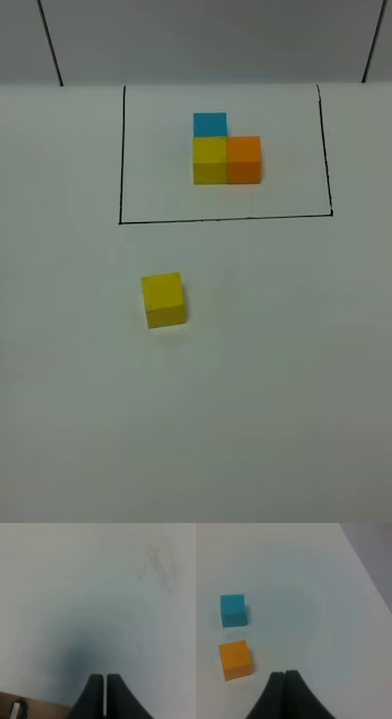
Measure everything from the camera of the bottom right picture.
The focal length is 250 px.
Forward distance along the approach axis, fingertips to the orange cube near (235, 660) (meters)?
0.208 meters
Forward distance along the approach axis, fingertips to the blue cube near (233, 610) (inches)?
11.4 inches
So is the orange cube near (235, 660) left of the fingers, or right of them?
Left
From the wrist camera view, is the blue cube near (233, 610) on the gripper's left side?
Yes
